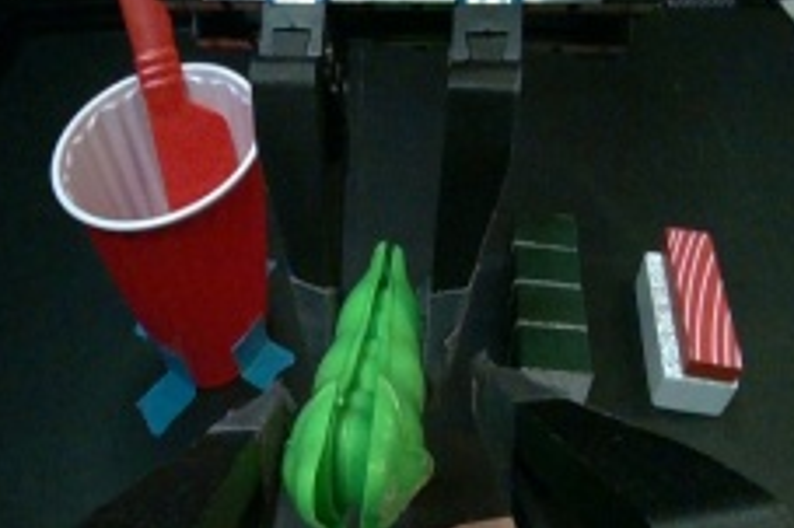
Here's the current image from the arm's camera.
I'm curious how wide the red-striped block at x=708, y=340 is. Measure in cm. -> 3.2
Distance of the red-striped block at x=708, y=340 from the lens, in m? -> 0.334
